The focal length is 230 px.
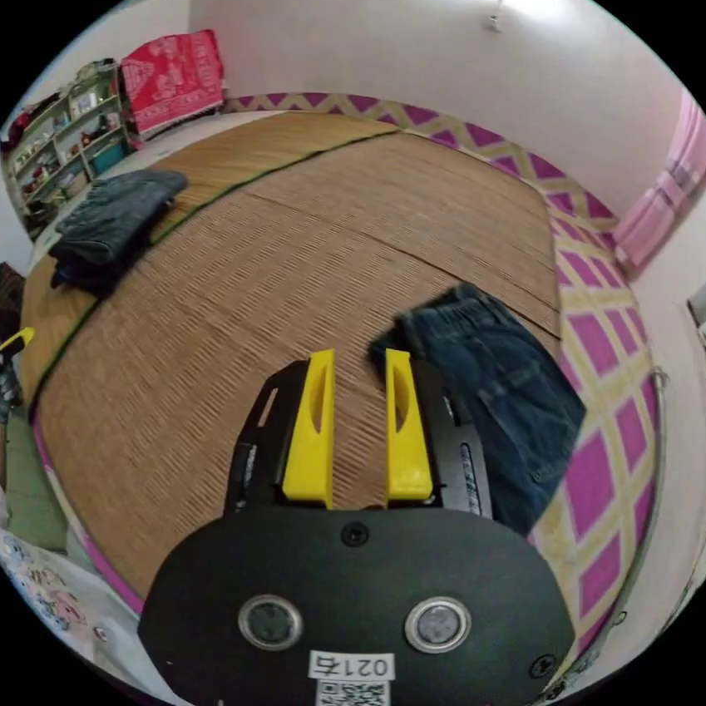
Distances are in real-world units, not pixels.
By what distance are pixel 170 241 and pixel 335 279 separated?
1.531 feet

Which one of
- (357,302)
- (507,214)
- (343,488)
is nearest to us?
(343,488)

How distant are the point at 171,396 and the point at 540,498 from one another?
624mm

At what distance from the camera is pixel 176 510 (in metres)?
0.229

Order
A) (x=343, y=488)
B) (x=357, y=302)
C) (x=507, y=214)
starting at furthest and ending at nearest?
(x=507, y=214) → (x=357, y=302) → (x=343, y=488)

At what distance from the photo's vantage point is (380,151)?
2.768 feet

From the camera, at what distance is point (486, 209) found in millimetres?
674

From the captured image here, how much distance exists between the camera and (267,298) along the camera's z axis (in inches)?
16.05

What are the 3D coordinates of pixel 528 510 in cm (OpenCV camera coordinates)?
(26.5, 24.1, 24.8)

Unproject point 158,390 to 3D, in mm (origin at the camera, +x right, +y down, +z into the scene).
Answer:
(-323, 61, 311)

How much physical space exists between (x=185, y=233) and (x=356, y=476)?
26.75 inches

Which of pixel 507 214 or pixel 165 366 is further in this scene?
pixel 507 214

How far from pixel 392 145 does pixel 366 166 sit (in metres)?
0.421

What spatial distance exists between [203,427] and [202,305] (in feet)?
0.748

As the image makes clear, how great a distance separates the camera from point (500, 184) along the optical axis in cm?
86.5

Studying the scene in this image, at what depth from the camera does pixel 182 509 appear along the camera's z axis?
23.2 centimetres

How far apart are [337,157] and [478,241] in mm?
664

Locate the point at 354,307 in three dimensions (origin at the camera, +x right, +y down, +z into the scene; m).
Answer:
(0.002, -0.082, 0.416)

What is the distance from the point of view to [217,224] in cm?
50.1

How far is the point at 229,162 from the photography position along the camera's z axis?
698mm

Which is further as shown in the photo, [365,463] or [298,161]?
[298,161]

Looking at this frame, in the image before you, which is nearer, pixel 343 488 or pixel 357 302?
pixel 343 488

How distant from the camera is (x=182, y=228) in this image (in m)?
0.489
